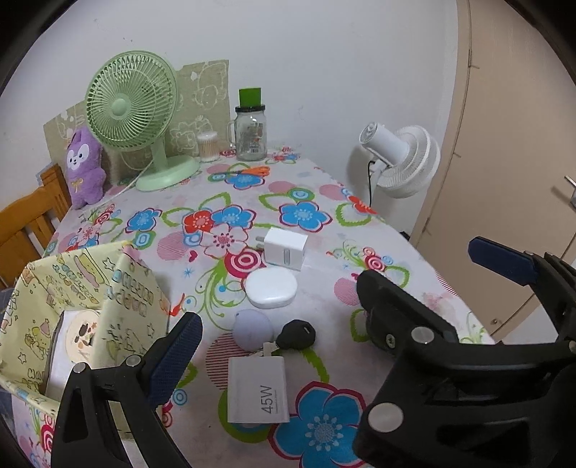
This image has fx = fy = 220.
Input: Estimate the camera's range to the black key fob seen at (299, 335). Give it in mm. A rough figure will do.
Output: 197
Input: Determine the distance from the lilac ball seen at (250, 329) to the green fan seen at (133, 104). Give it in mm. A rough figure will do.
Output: 416
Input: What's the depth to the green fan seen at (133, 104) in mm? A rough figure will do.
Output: 251
